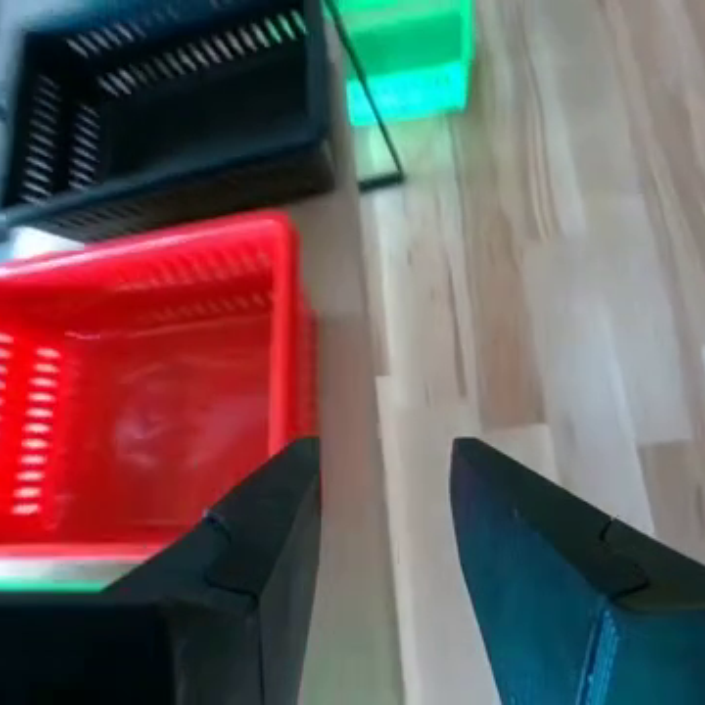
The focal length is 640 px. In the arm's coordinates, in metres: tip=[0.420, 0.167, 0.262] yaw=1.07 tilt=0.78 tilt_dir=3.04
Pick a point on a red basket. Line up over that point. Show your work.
Red basket: at (124, 388)
Spot straight below the gripper: (536, 553)
Error right in the image ≈ -0.166 m
Error up in the image ≈ 0.071 m
Image right, in the arm's axes = (cos(yaw), sin(yaw)) = (cos(1.07), sin(1.07)) = (0.480, 0.877)
Image up, in the arm's axes = (-sin(yaw), cos(yaw)) = (-0.877, 0.480)
Move = error right × image right + error up × image up = -0.166 × (0.480, 0.877) + 0.071 × (-0.877, 0.480) = (-0.142, -0.112) m
Target = tip + move = (0.420, 0.167) + (-0.142, -0.112) = (0.278, 0.055) m
Length of the move = √((-0.142)² + (-0.112)²) = 0.181 m
Lined up to begin with (within 0.02 m)? 0.181 ≥ 0.02, so no
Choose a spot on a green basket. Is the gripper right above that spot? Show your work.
Green basket: at (410, 36)
Spot straight below the gripper: (536, 553)
Error right in the image ≈ -0.045 m
Error up in the image ≈ 0.351 m
Image right, in the arm's axes = (cos(yaw), sin(yaw)) = (cos(1.07), sin(1.07)) = (0.480, 0.877)
Image up, in the arm's axes = (-sin(yaw), cos(yaw)) = (-0.877, 0.480)
Move = error right × image right + error up × image up = -0.045 × (0.480, 0.877) + 0.351 × (-0.877, 0.480) = (-0.329, 0.129) m
Target = tip + move = (0.420, 0.167) + (-0.329, 0.129) = (0.091, 0.296) m
Length of the move = √((-0.329)² + 0.129²) = 0.353 m
Lined up (within 0.02 m)? 0.353 ≥ 0.02, so no
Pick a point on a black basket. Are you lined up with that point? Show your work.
Black basket: at (141, 153)
Spot straight below the gripper: (536, 553)
Error right in the image ≈ -0.167 m
Error up in the image ≈ 0.199 m
Image right, in the arm's axes = (cos(yaw), sin(yaw)) = (cos(1.07), sin(1.07)) = (0.480, 0.877)
Image up, in the arm's axes = (-sin(yaw), cos(yaw)) = (-0.877, 0.480)
Move = error right × image right + error up × image up = -0.167 × (0.480, 0.877) + 0.199 × (-0.877, 0.480) = (-0.255, -0.051) m
Target = tip + move = (0.420, 0.167) + (-0.255, -0.051) = (0.165, 0.116) m
Length of the move = √((-0.255)² + (-0.051)²) = 0.260 m
Lined up (within 0.02 m)? 0.260 ≥ 0.02, so no
